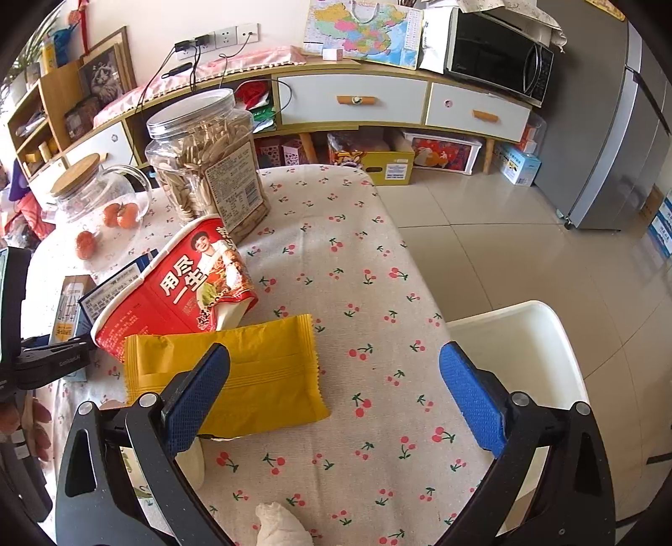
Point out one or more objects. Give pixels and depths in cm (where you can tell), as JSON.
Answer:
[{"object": "flat yellow foil wrapper", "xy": [261, 378], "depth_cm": 14.6}, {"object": "white plastic chair", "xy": [525, 357], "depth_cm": 30.7}, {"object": "crumpled white tissue", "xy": [279, 525]}]

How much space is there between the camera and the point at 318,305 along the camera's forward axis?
8.51 inches

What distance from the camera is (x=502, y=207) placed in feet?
2.714

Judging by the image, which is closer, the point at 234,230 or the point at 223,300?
the point at 223,300

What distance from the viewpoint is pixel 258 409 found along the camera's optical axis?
0.455ft

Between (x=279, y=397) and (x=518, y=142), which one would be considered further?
(x=518, y=142)

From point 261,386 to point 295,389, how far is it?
0.023 metres

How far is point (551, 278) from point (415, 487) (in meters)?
0.821

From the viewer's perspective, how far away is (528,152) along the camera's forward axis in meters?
0.841

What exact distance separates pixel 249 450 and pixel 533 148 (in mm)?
1374

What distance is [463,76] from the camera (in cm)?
56.7

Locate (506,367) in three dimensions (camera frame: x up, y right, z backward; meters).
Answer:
(-0.159, 0.289, -0.350)

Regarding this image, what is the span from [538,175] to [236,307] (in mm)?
1346

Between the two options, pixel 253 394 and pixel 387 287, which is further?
pixel 387 287

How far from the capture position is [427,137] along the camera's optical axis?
83.5 centimetres

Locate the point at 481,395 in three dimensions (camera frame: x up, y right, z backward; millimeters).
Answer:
(-40, 48, -70)

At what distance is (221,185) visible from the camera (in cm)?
20.5

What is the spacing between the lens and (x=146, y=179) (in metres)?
0.233
